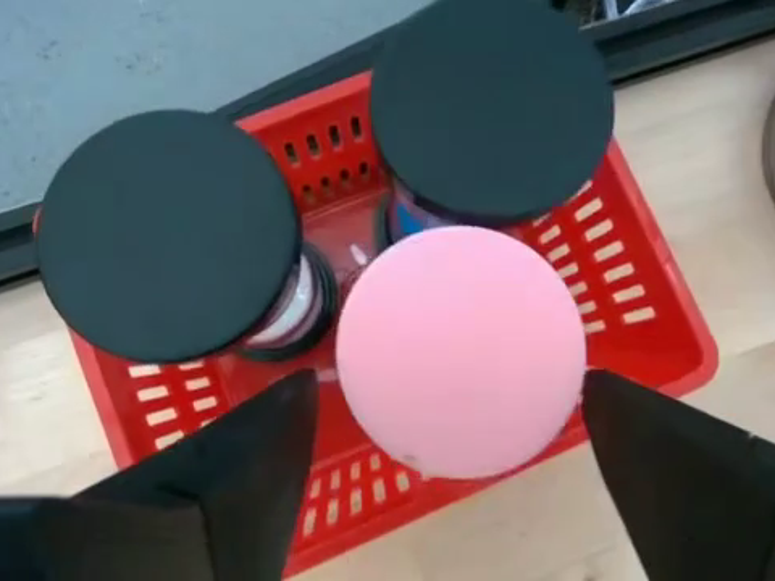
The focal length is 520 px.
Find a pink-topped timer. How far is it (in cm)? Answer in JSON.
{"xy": [462, 346], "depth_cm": 9.0}
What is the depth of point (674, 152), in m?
0.204
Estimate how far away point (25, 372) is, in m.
0.186
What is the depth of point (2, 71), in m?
1.075
